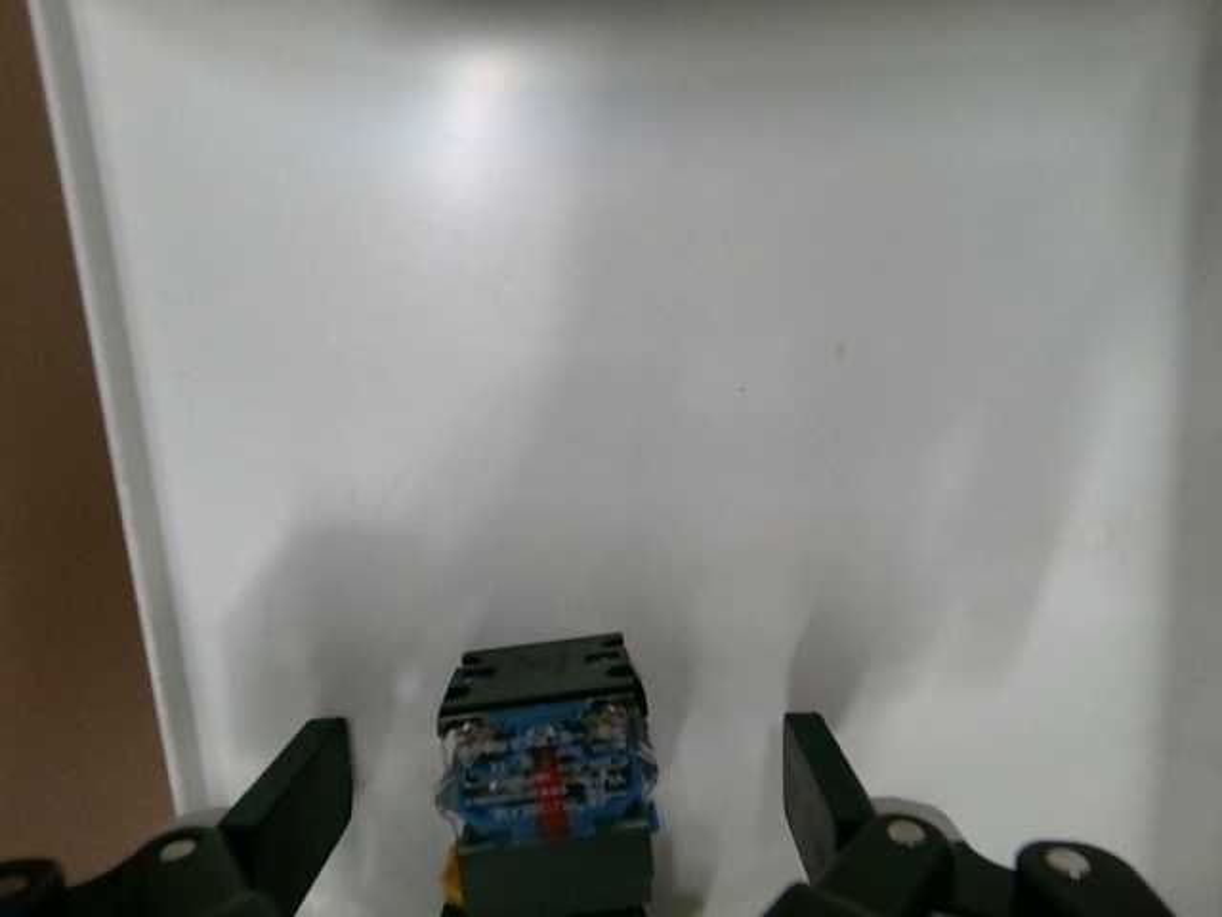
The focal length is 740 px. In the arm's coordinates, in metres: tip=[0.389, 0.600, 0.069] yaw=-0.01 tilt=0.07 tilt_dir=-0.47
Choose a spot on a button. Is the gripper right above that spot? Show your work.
Button: at (548, 774)
Going straight down, the gripper lands at: (566, 730)
Offset right in the picture ≈ -0.003 m
Offset up in the picture ≈ 0.012 m (measured in the arm's xy plane; from this camera angle, the point appears below the landing spot)
Picture right, in the arm's axes = (cos(yaw), sin(yaw)) = (cos(-0.01), sin(-0.01)) = (1.000, -0.010)
Picture up, in the arm's axes = (-sin(yaw), cos(yaw)) = (0.010, 1.000)
Move = offset right * picture right + offset up * picture up = -0.003 * (1.000, -0.010) + 0.012 * (0.010, 1.000) = (-0.003, 0.012) m
New position = tip + move = (0.389, 0.600) + (-0.003, 0.012) = (0.386, 0.612) m
Length of the move = sqrt((-0.003)^2 + 0.012^2) = 0.012 m
Lined up (within 0.02 m)? 0.012 < 0.02, so yes
